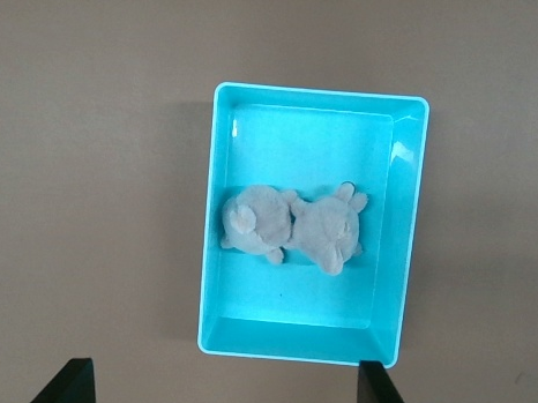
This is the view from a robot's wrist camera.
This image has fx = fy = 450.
The pale grey plush toy at (326, 223) — depth (meters)? Reply in plain English.
Answer: From the lens, the pale grey plush toy at (326, 223) is about 0.551 meters away.
The pale grey plush toy at (326, 223) sits on which side of the fingers, left or right? Reply in plain English.
Answer: Horizontally, the pale grey plush toy at (326, 223) is offset from the gripper to the right.
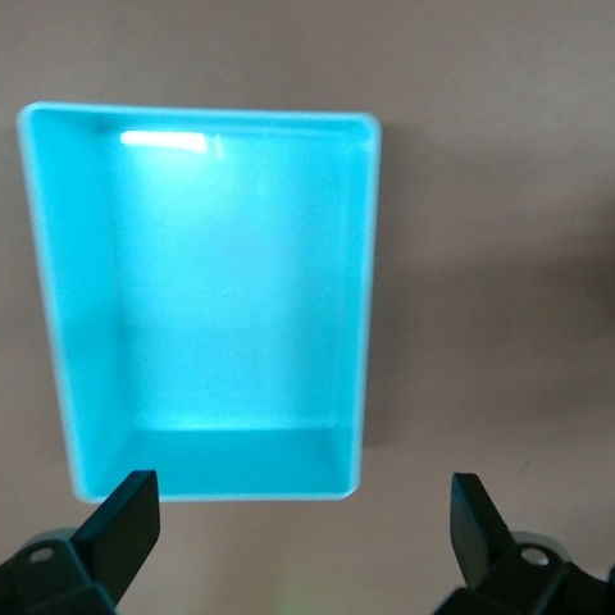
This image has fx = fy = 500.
The blue container at (205, 237) — depth (meters)? Reply in plain English.
Answer: From the lens, the blue container at (205, 237) is about 0.461 meters away.
The blue container at (205, 237) sits on which side of the fingers, left or right? Reply in plain English.
Answer: Horizontally, the blue container at (205, 237) is offset from the gripper to the left.
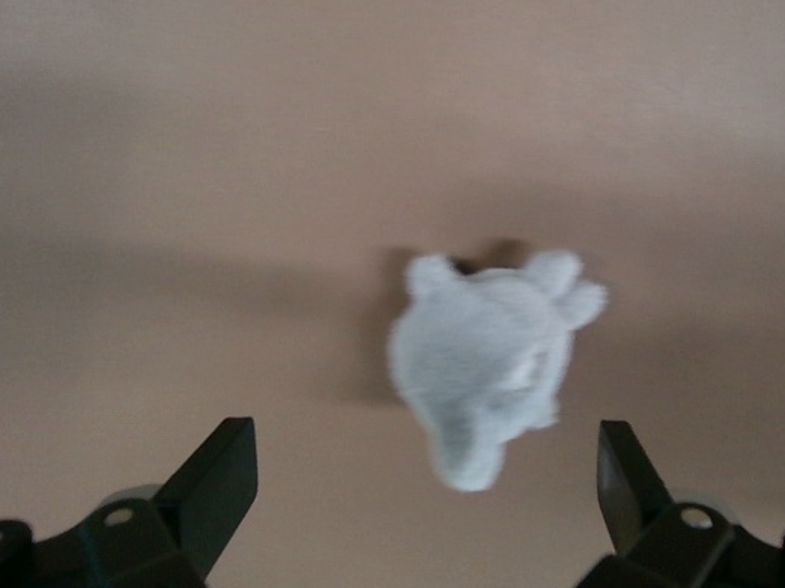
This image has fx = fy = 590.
The pale grey plush toy at (480, 348) — depth (meters)? Reply in plain English.
Answer: From the lens, the pale grey plush toy at (480, 348) is about 0.265 meters away.
The pale grey plush toy at (480, 348) sits on which side of the fingers, left or right? Reply in plain English.
Answer: Horizontally, the pale grey plush toy at (480, 348) is offset from the gripper to the right.
